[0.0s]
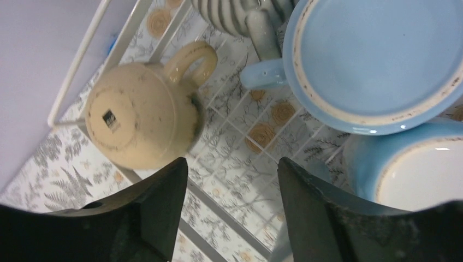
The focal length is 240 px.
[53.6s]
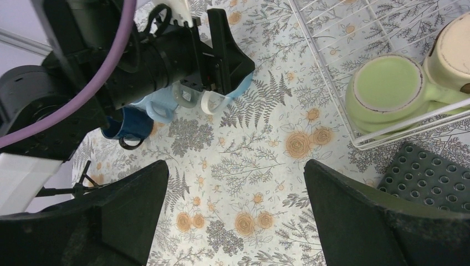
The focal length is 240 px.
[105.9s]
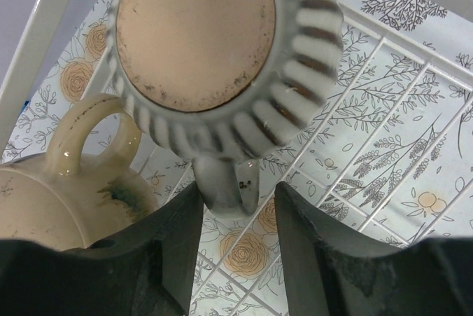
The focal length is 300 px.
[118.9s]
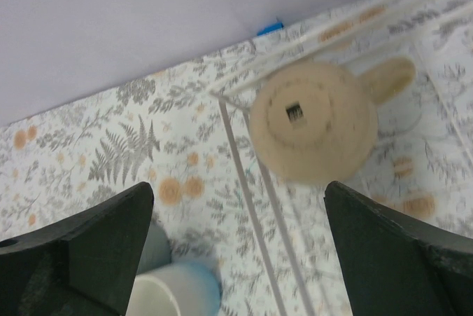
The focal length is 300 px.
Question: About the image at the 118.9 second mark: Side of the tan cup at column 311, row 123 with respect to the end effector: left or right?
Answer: Right, as far as I can tell.

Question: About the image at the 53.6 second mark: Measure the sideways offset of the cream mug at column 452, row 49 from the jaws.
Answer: Just about 19.0 cm right.

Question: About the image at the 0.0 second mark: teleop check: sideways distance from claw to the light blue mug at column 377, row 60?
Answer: Estimate: 7.9 cm right.

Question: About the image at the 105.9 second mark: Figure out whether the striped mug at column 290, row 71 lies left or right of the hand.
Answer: That's right.

